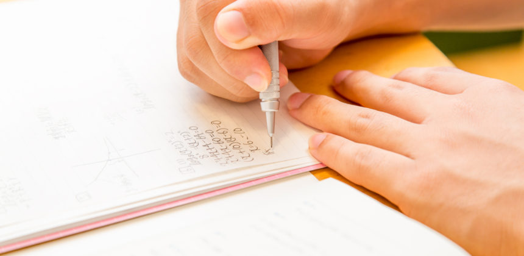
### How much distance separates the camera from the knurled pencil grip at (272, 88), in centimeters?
The depth is 29.5cm.

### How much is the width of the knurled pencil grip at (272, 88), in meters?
roughly 0.009m

